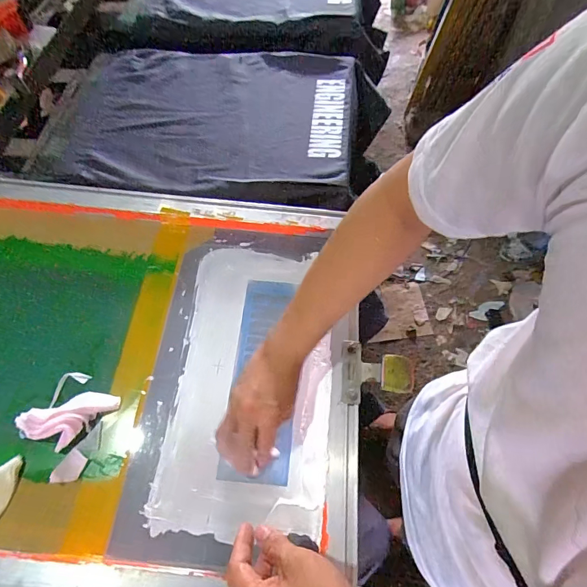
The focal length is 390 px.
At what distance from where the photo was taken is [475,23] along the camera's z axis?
6.535ft

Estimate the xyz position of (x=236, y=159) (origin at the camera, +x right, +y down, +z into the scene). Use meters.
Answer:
(-0.107, -0.253, 0.737)

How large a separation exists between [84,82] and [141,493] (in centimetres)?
89.4

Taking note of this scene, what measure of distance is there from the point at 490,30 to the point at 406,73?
477 millimetres

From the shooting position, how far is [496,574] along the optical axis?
36.2 centimetres

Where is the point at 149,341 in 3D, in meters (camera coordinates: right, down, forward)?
(-0.206, 0.069, 0.560)

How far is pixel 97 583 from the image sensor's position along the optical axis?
1.315ft

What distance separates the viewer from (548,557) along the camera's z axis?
0.28 metres

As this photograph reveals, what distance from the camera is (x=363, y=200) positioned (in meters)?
0.42

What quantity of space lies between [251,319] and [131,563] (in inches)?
12.39

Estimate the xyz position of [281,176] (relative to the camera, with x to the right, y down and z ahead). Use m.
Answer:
(-0.022, -0.212, 0.712)

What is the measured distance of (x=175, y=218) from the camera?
24.84 inches

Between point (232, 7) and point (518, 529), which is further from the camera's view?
point (232, 7)

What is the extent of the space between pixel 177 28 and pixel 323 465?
1121 mm

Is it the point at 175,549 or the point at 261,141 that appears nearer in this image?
the point at 175,549

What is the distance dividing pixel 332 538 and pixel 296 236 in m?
0.42

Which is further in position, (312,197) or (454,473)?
(312,197)

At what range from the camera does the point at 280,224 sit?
24.70 inches

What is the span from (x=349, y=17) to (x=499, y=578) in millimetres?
1155

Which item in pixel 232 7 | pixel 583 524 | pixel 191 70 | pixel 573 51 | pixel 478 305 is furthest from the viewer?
pixel 478 305

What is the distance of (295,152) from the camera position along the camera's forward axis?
29.31 inches

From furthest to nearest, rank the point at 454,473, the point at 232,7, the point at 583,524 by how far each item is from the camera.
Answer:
the point at 232,7, the point at 454,473, the point at 583,524

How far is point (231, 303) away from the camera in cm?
58.4
